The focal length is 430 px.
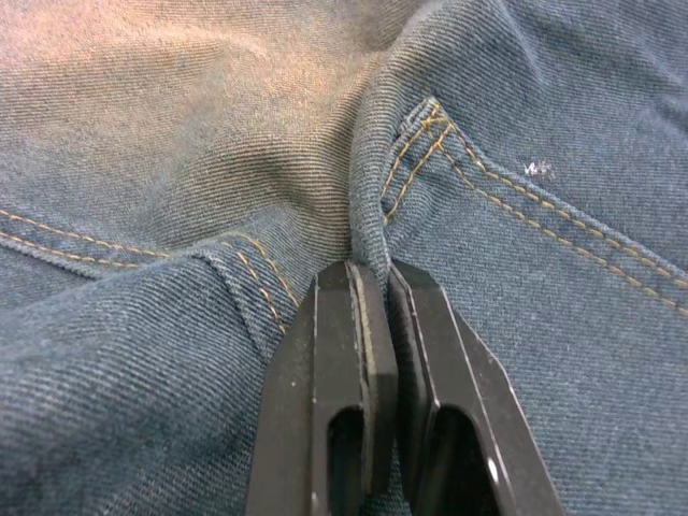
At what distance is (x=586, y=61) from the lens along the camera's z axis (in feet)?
0.352

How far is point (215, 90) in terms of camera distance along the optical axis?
11.7 centimetres

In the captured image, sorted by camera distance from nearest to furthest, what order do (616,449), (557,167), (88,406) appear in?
(88,406), (616,449), (557,167)

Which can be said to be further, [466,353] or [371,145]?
[371,145]

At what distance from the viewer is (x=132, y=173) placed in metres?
0.112

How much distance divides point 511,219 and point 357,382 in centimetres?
6.2

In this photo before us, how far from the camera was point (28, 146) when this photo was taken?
115 mm

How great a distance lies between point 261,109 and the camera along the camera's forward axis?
0.359 ft

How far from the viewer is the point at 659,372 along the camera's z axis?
8.8 centimetres

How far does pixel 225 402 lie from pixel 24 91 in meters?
0.109

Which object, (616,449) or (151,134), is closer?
(616,449)

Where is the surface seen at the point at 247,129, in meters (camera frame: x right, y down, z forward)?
(-0.024, -0.032, 0.106)

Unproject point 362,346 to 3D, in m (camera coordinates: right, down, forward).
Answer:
(0.003, 0.014, 0.065)

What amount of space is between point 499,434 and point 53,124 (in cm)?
13.5

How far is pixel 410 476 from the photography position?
65mm

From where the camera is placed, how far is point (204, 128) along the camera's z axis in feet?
0.362

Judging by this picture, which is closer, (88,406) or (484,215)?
(88,406)

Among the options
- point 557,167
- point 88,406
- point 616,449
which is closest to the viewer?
point 88,406

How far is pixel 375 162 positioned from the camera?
0.092 meters

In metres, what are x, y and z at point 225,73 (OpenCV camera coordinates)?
(-0.033, -0.051, 0.118)

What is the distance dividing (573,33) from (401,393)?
9.8 centimetres

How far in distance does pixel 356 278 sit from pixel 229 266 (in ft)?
0.085

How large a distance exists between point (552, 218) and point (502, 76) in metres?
0.036
